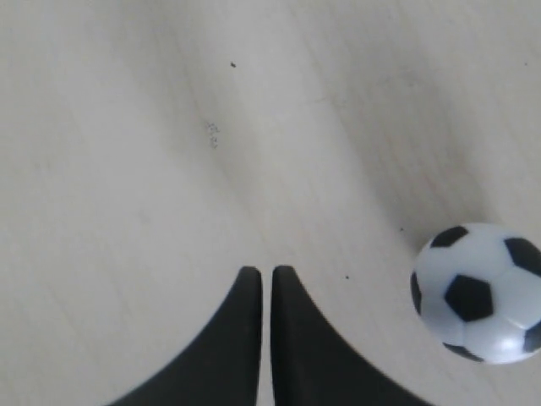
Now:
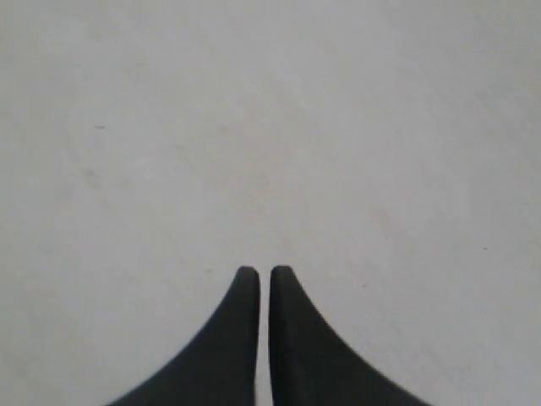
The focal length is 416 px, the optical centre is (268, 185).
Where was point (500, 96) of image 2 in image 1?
out of view
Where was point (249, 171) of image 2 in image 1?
[430, 142]
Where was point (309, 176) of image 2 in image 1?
[530, 158]
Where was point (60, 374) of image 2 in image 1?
[150, 371]
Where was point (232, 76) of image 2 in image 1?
out of view
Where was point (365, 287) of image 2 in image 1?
out of view
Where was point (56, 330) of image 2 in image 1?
[149, 318]
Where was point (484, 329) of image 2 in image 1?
out of view
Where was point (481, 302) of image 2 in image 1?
out of view
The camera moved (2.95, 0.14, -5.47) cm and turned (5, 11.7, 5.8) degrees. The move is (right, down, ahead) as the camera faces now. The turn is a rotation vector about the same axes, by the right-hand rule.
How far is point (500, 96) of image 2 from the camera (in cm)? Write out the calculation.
Same point in image 1: out of view, so can't triangulate
Depth by eye ~ 18.4 cm
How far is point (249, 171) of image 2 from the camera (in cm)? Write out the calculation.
Same point in image 1: (430, 142)
Lens distortion: small
With the camera's turn undone = (430, 142) rotated by (-5, -11.7, -5.8) degrees = (335, 169)
Parallax in x = 335 - 249 = 86 px
Pixels from centre = 335 - 268 = 67 px
Depth = (focal length * move right - pixels from centre * move ahead) / parallax = (416 * 2.95 - 67 * (-5.47)) / 86 = (1227.2 - (-366.49)) / 86 = 1593.69 / 86 = 18.5 cm
